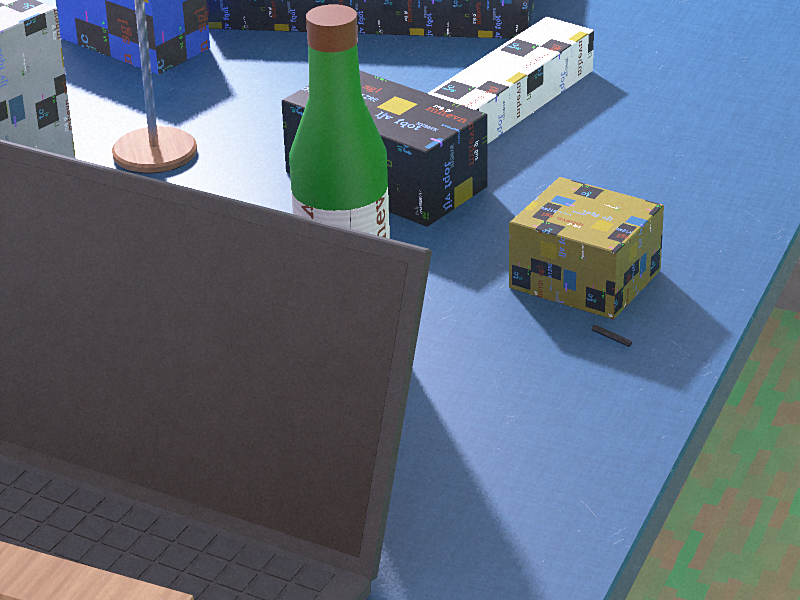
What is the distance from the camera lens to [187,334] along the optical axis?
113.2 centimetres

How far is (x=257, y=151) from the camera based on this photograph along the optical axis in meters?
1.536

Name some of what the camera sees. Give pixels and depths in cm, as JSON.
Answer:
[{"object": "box", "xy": [585, 247], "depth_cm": 131.2}]

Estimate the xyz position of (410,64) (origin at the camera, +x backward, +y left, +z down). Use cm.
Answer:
(-165.5, -0.9, -19.3)

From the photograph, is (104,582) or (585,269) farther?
(585,269)

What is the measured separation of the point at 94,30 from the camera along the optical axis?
1.677 meters

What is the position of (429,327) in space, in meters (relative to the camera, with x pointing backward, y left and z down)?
(-1.327, -0.019, 0.018)

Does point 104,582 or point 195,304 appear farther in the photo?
point 195,304

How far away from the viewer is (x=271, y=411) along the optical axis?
1.114m

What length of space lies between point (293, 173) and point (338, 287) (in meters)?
0.169

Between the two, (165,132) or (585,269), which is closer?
(585,269)

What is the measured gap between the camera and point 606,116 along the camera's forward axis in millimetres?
1570

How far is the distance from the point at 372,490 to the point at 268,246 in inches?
5.67

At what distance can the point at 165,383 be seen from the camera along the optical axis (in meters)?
1.142

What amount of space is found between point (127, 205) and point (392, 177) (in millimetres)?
332

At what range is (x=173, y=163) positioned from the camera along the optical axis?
151.0 centimetres

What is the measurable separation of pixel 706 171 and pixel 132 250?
0.520 metres

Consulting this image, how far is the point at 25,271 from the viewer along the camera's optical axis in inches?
46.31
